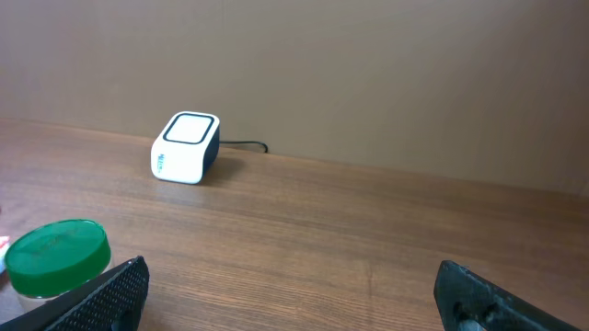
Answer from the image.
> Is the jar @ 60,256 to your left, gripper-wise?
Yes
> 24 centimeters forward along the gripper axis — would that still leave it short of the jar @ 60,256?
No
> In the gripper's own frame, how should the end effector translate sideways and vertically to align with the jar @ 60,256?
Left 17.6 centimeters, down 8.5 centimeters
